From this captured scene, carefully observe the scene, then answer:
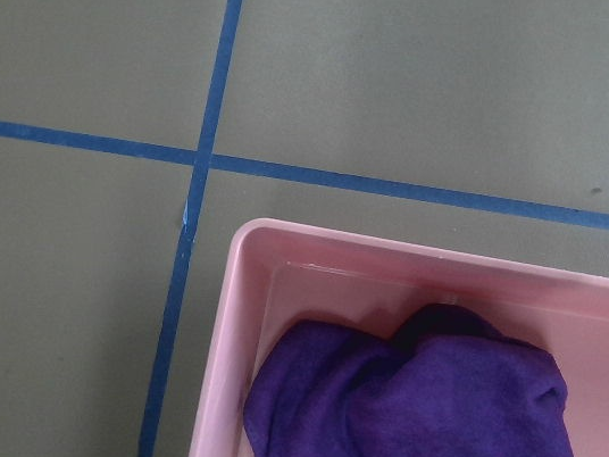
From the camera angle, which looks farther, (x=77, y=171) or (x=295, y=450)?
(x=77, y=171)

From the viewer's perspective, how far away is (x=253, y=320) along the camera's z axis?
0.301 m

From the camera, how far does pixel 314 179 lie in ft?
1.141

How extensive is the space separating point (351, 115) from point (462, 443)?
0.704ft

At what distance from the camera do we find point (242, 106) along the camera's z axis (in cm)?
35.7

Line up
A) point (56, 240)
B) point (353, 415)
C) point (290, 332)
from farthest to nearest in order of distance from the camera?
point (56, 240), point (290, 332), point (353, 415)

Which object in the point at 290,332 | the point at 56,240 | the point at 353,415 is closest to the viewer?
the point at 353,415

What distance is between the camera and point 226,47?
1.192ft

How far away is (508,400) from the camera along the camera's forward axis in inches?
11.03

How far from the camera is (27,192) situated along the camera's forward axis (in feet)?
1.155

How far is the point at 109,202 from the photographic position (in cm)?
35.0

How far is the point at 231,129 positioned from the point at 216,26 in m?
0.074

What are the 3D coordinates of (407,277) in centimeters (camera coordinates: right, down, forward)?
(6.2, 3.0, 31.4)

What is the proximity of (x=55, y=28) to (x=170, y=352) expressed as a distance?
23.4 cm

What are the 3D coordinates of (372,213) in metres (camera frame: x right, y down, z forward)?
(0.044, -0.010, 0.343)

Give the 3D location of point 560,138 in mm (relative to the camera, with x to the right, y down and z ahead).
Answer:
(173, -61, 347)

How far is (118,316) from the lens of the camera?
1.111ft

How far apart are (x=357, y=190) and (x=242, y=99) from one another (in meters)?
0.099

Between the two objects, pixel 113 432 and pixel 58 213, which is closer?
pixel 113 432

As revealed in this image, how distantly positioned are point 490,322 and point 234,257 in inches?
7.07

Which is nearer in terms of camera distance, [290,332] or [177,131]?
[290,332]

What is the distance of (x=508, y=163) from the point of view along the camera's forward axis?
346 millimetres

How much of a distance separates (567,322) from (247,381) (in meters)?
0.204
